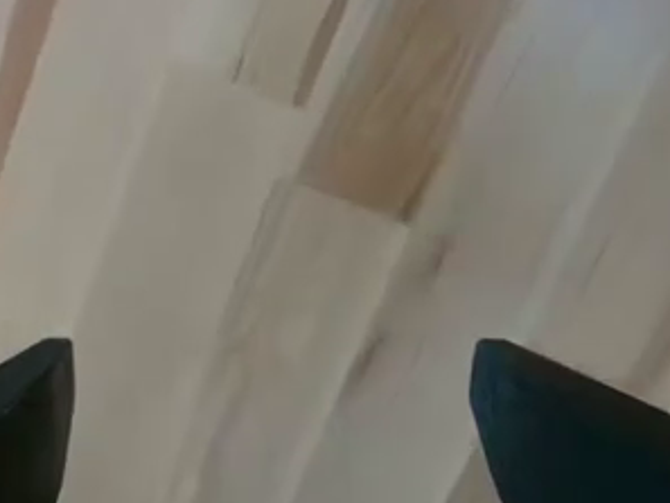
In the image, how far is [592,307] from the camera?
225mm

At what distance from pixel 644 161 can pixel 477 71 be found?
52 mm

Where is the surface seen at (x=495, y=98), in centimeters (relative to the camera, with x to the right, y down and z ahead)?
(4.5, -4.4, 22.0)

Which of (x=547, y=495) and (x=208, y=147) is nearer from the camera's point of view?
(x=547, y=495)

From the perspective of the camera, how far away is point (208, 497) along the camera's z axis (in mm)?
245

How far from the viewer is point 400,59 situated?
22.1cm

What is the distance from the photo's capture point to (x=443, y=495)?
23.7cm

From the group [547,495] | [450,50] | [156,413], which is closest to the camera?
[547,495]

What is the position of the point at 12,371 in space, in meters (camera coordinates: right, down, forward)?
(-0.040, 0.015, 0.086)

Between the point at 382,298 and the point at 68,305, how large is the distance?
10.5 cm

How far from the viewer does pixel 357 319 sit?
23.2 cm

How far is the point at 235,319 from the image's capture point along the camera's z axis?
0.773ft

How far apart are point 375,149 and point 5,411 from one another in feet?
0.54

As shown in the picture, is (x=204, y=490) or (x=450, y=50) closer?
(x=450, y=50)

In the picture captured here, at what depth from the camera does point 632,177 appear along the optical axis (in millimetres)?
219

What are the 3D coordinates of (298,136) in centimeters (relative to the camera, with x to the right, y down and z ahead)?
(-1.2, -3.5, 22.6)

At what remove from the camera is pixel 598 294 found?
0.737 ft

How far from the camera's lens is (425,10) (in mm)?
218

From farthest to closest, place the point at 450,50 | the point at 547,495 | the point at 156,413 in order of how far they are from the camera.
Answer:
the point at 156,413, the point at 450,50, the point at 547,495

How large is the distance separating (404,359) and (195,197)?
0.273 feet

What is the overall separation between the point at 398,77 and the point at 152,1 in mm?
81

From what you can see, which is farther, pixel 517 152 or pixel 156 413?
pixel 156 413

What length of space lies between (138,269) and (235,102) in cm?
6.3
